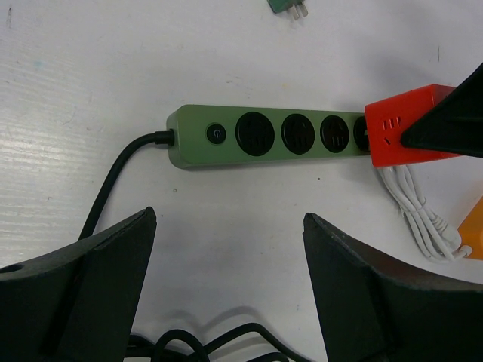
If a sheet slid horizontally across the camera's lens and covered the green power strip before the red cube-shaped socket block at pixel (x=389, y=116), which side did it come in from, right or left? left
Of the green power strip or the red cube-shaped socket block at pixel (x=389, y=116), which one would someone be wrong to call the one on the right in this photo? the green power strip
